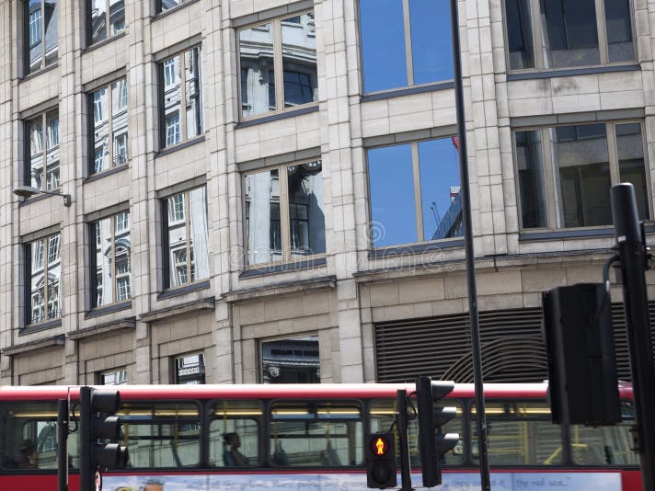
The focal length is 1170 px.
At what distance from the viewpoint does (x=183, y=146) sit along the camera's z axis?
93.3 ft

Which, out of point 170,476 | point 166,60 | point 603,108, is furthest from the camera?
point 166,60

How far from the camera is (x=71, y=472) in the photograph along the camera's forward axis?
677 inches

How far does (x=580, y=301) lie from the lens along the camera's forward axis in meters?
4.91

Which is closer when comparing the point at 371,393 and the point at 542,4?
the point at 371,393

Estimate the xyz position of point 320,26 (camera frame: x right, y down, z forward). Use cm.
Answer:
(-16, -494, 2628)

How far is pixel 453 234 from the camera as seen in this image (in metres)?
24.6

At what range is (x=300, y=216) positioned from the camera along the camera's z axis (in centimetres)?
2612

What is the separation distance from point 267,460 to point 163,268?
1201 centimetres

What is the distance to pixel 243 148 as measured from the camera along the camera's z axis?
26920 millimetres

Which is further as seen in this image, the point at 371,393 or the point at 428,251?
the point at 428,251

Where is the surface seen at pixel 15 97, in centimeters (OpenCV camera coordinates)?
(-909, -430, 3388)

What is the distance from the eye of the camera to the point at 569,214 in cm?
2431

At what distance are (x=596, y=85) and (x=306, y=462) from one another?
11345mm

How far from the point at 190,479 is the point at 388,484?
20.4 ft

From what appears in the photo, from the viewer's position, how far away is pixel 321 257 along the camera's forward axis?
25719 mm

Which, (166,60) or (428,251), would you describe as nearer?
(428,251)

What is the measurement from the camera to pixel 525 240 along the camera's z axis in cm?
2420

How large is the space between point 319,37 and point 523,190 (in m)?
5.85

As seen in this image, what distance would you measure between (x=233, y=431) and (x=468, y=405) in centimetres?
363

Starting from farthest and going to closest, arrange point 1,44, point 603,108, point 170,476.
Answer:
1. point 1,44
2. point 603,108
3. point 170,476

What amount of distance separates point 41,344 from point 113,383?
285 cm

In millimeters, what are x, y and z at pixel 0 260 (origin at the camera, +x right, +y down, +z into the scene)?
(-9396, 436, 33444)
